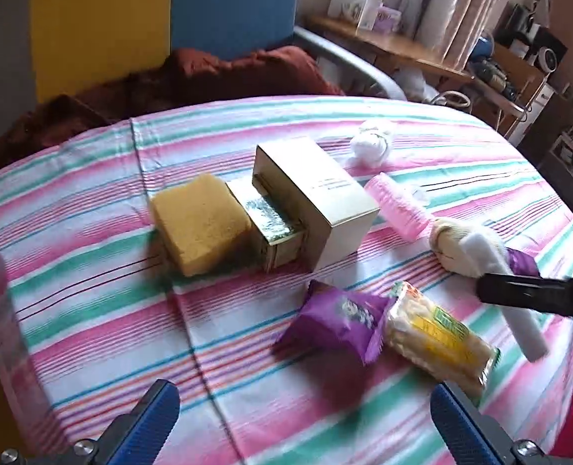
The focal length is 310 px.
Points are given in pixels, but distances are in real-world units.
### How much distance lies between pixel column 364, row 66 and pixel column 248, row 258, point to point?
In the real scene, pixel column 364, row 66 and pixel column 248, row 258 are separated by 66.1 centimetres, point to point.

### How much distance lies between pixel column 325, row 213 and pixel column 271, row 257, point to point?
In the real scene, pixel column 325, row 213 and pixel column 271, row 257 are separated by 4.8 centimetres, point to point.

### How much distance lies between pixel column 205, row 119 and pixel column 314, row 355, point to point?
In the real scene, pixel column 205, row 119 and pixel column 314, row 355 are separated by 29.4 centimetres, point to point.

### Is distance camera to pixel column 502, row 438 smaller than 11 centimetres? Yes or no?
Yes.

